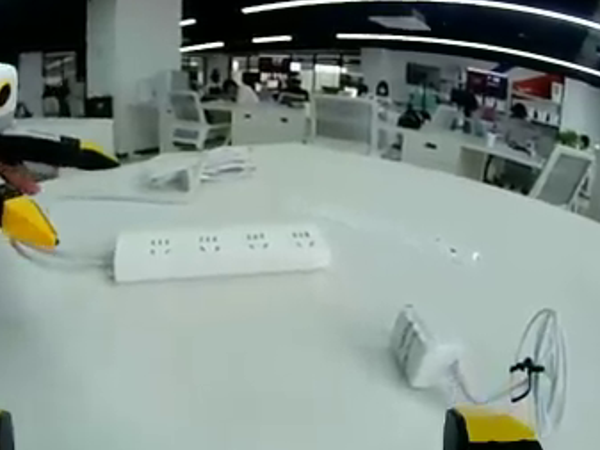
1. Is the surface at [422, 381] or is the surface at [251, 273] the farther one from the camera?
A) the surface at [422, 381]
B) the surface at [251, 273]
B
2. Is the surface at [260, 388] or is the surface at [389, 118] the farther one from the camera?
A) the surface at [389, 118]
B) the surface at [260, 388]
A
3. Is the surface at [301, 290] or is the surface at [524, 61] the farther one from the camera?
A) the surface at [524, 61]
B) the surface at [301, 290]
A
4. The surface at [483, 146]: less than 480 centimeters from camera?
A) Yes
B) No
A
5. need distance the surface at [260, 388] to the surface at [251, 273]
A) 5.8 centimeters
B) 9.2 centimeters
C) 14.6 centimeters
C
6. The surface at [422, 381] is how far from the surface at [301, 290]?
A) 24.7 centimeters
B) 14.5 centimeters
B
